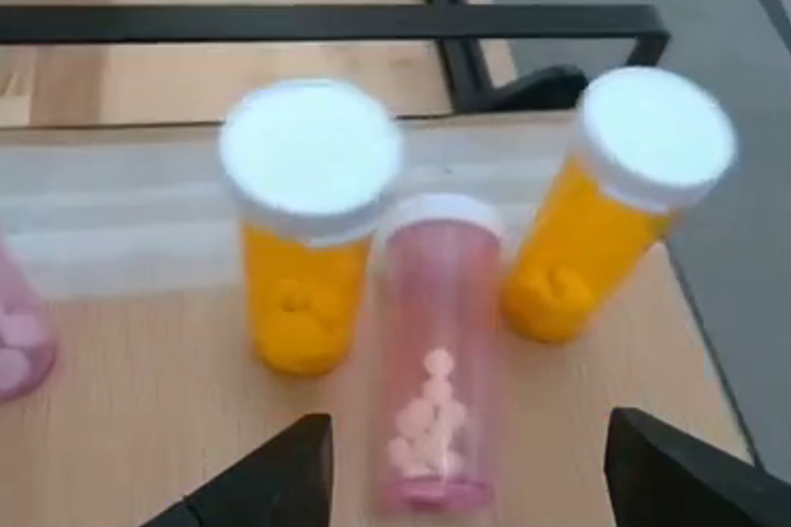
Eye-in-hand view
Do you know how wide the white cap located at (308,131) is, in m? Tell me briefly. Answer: Best guess: 0.024 meters.
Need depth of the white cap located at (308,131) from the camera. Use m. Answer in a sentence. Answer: Its depth is about 0.095 meters.
